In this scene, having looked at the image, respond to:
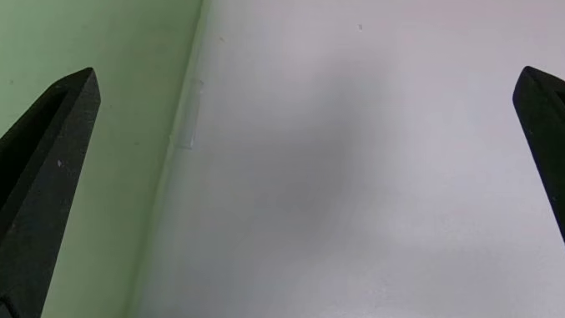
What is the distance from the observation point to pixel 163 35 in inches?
9.34

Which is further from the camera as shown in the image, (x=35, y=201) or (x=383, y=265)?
(x=383, y=265)

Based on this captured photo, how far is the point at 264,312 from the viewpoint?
221 millimetres

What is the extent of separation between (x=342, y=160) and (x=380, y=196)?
0.070ft

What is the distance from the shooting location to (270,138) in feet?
0.765

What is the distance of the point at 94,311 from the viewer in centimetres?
21.8

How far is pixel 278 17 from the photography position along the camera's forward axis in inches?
9.55

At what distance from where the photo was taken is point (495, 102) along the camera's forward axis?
23.8 cm

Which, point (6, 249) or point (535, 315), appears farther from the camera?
point (535, 315)

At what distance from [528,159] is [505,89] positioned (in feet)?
0.104

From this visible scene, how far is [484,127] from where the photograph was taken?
0.236 meters

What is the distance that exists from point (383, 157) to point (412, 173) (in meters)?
0.014

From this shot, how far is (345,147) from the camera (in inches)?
9.18

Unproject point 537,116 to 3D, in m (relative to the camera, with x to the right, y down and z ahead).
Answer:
(0.051, -0.009, 0.111)

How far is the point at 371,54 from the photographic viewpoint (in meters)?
0.240

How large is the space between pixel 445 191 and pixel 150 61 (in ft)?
0.454

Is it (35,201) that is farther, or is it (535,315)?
(535,315)

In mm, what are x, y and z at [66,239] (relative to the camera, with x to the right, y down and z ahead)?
(-89, 33, 222)

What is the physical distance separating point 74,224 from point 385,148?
134 mm

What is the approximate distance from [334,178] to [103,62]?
0.113 m

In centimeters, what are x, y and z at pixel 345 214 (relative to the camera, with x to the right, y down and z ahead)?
(2.6, 2.2, 22.8)
